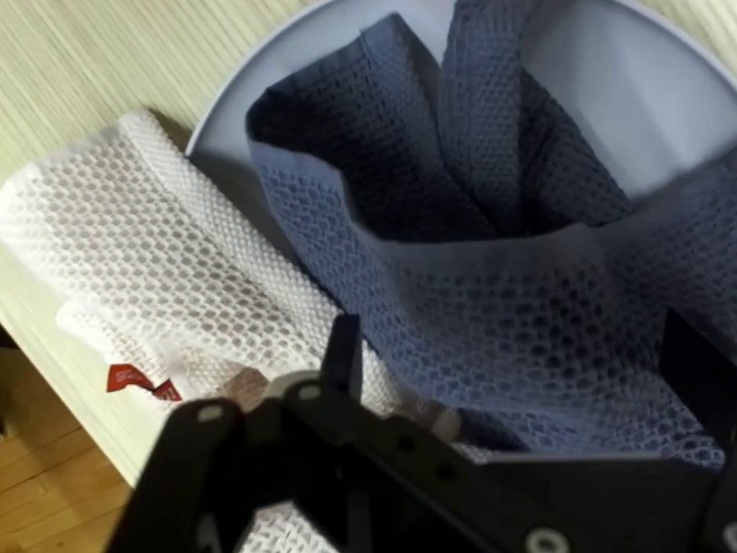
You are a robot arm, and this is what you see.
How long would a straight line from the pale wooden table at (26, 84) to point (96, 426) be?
193 millimeters
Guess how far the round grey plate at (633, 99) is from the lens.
191 millimeters
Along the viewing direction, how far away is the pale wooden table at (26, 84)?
287 millimeters
